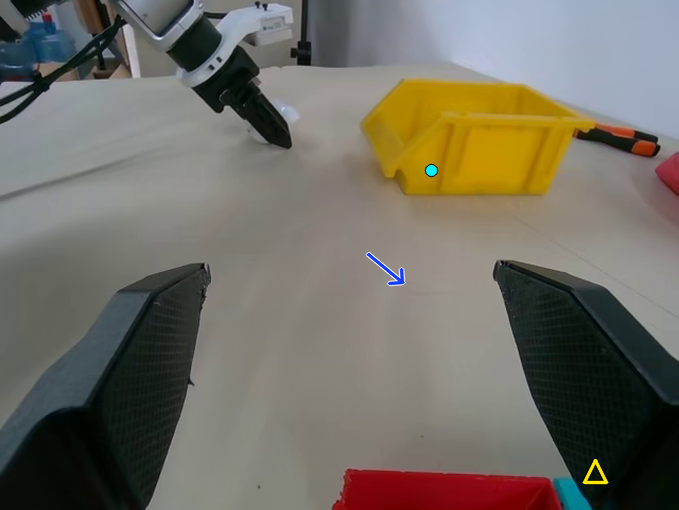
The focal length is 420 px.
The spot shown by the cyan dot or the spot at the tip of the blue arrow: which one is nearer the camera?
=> spot at the tip of the blue arrow
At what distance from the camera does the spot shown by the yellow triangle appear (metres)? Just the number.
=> 0.067
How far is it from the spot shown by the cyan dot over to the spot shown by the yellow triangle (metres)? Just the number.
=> 0.327
